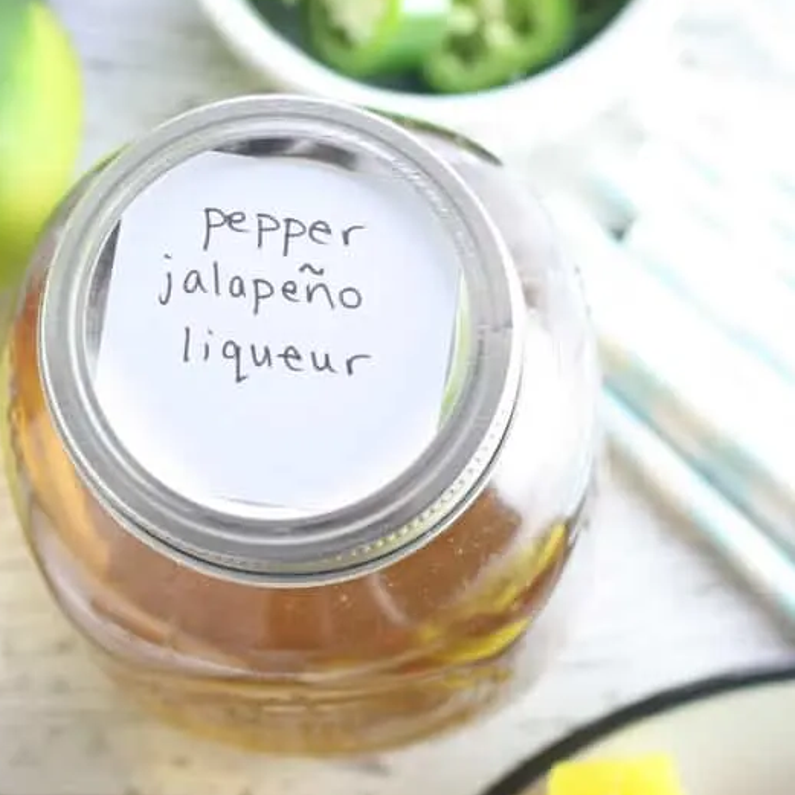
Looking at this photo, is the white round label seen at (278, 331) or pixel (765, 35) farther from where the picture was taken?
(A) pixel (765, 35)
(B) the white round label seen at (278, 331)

(A)

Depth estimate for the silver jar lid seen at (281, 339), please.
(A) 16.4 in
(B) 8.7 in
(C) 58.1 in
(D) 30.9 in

(A)

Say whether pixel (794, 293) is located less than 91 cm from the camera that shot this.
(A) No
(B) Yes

(B)

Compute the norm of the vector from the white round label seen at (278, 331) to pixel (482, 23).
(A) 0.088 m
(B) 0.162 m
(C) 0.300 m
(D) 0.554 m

(B)

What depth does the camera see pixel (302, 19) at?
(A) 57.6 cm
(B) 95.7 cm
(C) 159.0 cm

(A)

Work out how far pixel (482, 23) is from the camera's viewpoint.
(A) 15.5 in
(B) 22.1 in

(B)

